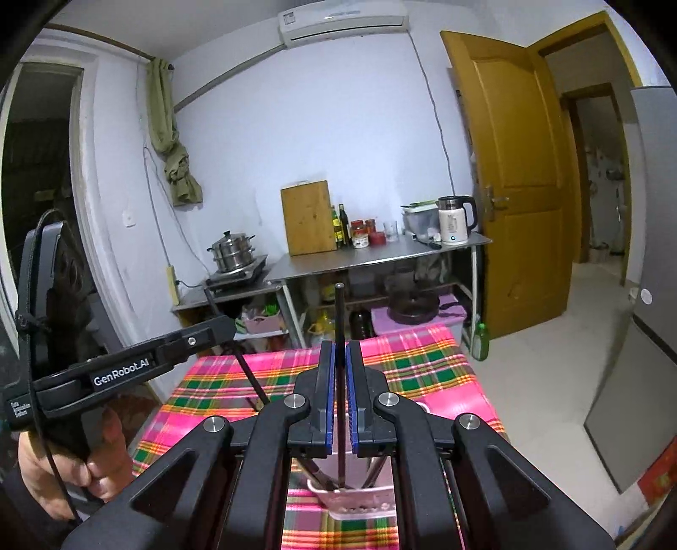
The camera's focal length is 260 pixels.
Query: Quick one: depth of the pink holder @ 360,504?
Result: 9.2 inches from the camera.
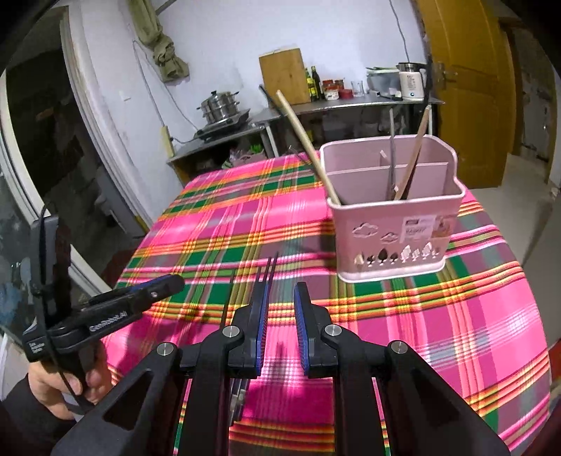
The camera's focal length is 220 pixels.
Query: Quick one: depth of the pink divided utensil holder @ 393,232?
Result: 7.7 inches from the camera.
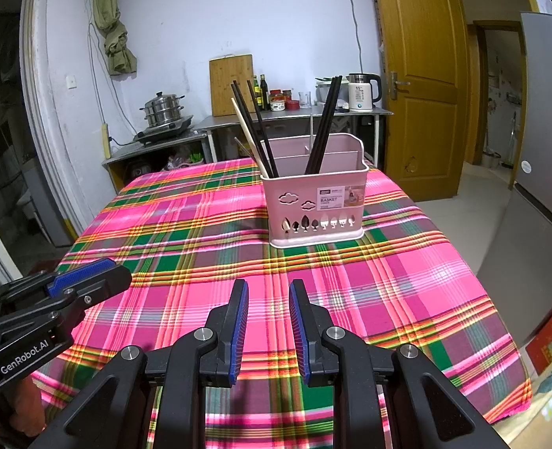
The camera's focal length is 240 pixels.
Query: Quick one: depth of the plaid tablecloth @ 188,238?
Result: 15.9 inches from the camera.
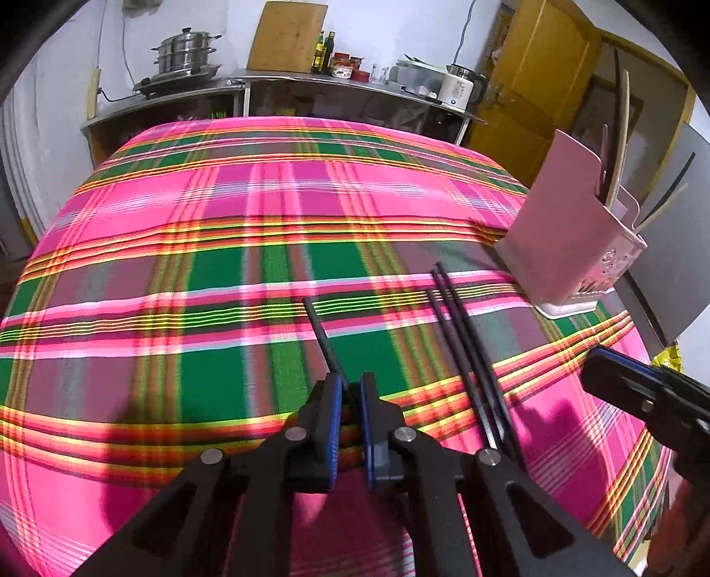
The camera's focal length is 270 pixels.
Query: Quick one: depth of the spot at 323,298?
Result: 6.2 inches from the camera.
